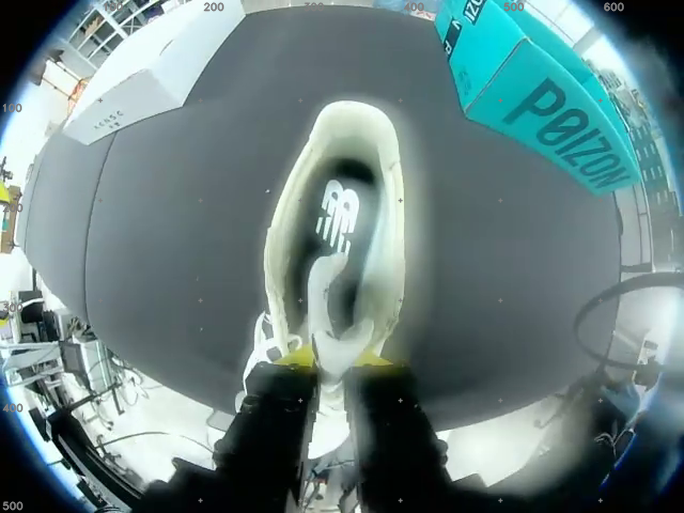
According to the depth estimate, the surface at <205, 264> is 21.2 centimetres from the camera.
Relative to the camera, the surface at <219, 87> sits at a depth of 21.9 centimetres.
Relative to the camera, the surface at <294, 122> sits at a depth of 21.5 centimetres.
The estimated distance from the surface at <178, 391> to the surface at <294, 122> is 36.8 centimetres.
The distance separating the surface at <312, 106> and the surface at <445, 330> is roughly 28.6 centimetres.
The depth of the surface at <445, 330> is 20.6 centimetres.
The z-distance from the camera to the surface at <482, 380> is 20.3 centimetres.
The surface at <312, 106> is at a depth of 21.5 centimetres.
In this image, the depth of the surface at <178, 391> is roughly 20.9 centimetres.
